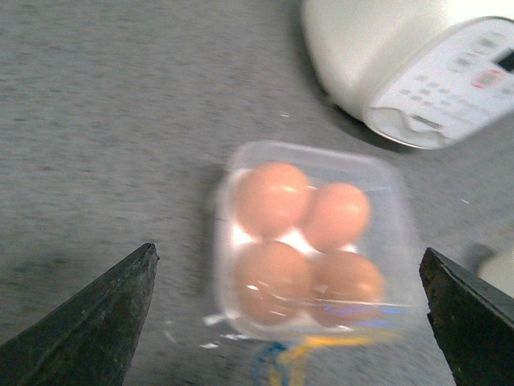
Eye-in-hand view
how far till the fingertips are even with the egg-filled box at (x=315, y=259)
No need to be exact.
roughly 5 cm

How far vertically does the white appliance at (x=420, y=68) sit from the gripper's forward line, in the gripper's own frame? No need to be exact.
3 cm up

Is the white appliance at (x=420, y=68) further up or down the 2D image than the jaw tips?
up

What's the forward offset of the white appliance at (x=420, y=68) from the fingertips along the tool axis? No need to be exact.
roughly 18 cm

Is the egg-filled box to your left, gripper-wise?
no

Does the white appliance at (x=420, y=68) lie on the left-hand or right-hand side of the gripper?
right

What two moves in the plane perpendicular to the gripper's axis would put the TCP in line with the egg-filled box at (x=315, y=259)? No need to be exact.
2 cm right / 4 cm down

